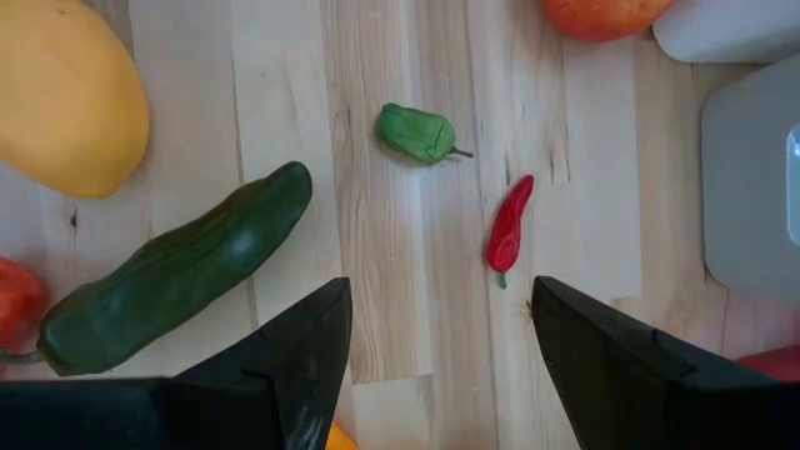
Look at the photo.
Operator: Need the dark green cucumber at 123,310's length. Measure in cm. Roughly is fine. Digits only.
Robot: 13
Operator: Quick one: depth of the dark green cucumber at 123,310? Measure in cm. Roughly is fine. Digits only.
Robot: 16
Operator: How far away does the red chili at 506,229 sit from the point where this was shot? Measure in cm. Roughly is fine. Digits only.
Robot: 22
